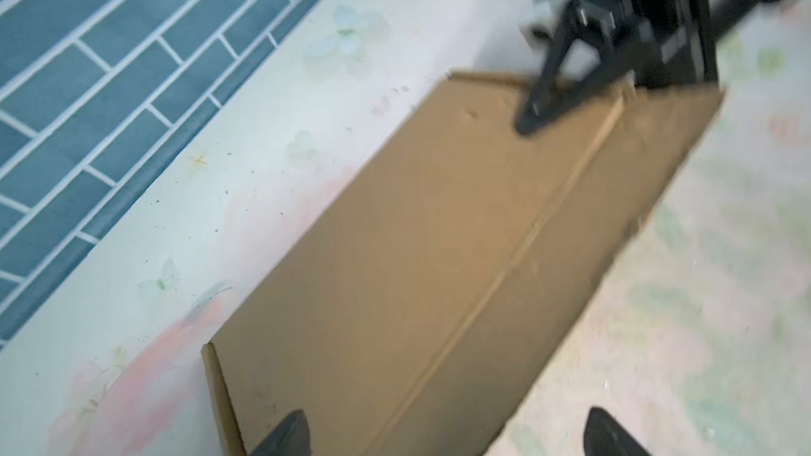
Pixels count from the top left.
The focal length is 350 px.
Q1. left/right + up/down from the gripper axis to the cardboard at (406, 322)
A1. 1.8 cm left and 4.0 cm down

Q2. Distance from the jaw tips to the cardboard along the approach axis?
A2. 8.3 cm

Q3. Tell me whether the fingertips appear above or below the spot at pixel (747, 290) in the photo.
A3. below

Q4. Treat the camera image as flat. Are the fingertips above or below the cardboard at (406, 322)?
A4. below

